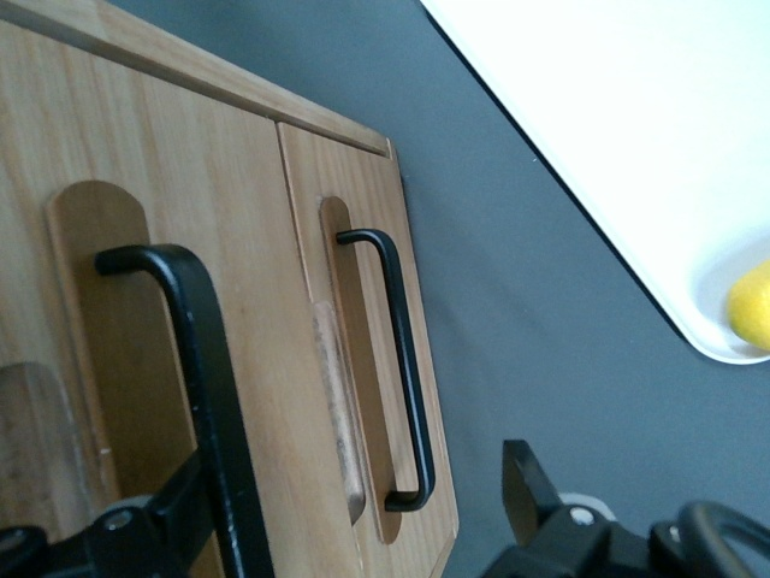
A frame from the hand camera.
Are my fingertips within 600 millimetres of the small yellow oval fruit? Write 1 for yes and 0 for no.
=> 1
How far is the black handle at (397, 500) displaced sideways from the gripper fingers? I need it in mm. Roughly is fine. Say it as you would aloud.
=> Right: thirteen millimetres.
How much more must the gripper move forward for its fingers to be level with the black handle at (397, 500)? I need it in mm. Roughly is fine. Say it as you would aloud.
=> One hundred eleven millimetres.
